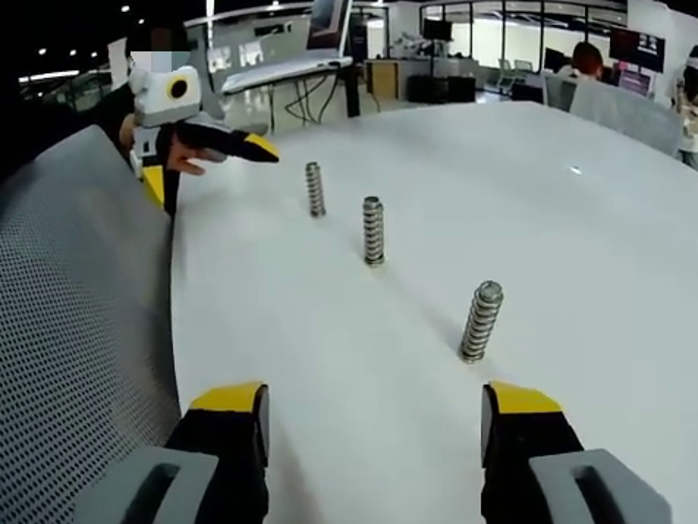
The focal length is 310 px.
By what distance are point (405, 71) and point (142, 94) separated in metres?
5.374

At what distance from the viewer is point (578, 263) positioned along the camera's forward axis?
0.756ft

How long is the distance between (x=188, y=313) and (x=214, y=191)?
0.824 feet

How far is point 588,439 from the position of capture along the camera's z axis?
4.51 inches

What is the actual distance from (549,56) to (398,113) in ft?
16.951

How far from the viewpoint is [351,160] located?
1.519 feet

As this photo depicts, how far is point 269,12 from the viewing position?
415.0 centimetres

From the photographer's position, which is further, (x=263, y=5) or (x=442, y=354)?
(x=263, y=5)

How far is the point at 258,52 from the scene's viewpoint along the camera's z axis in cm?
444.2

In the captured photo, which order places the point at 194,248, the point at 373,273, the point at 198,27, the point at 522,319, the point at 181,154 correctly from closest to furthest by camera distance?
the point at 522,319
the point at 373,273
the point at 194,248
the point at 181,154
the point at 198,27

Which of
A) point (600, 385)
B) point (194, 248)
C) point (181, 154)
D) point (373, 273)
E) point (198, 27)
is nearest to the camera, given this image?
point (600, 385)

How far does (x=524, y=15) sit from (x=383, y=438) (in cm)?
632.6

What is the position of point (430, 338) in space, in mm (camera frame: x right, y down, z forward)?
(53, 50, 194)

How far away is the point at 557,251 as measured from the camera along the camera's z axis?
24.7 cm

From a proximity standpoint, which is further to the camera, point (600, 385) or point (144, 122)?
point (144, 122)

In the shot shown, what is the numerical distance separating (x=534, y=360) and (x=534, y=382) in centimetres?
1.7

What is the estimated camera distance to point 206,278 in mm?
265

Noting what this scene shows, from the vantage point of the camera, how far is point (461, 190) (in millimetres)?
358

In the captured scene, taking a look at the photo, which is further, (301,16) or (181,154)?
(301,16)

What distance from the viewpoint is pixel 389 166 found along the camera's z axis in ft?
1.412

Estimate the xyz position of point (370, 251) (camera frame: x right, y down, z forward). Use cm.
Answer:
(1.7, -0.8, 25.5)

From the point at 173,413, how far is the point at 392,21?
6842mm

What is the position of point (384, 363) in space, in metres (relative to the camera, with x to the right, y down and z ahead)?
(0.022, 0.062, 0.183)
